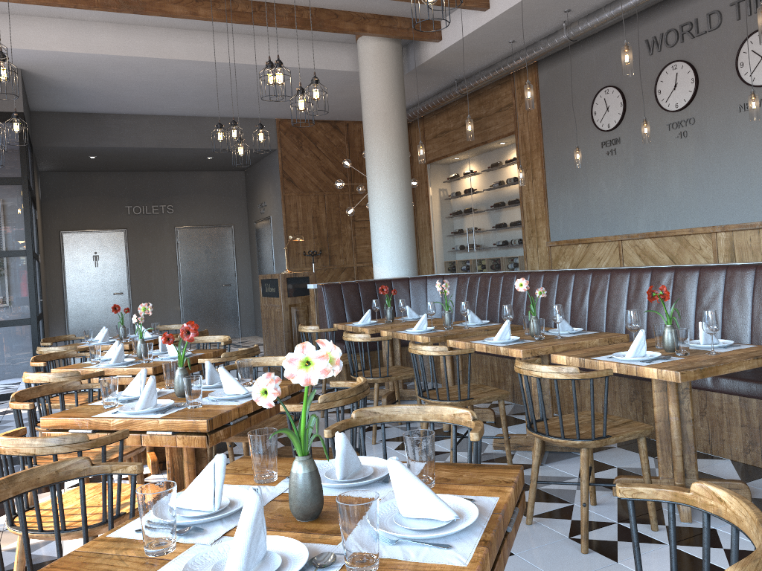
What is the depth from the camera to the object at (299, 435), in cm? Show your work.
Edge pixels: (321, 339), (297, 520)
Actual size parallel to the image plane ~ 40.3 cm
Size in pixels = sqrt((321 - 297)**2 + (520 - 339)**2) = 183 px
Focal length ~ 660 px
Depth = focal length * actual size / size in pixels = 660 * 40.3 / 183 = 145.3 cm
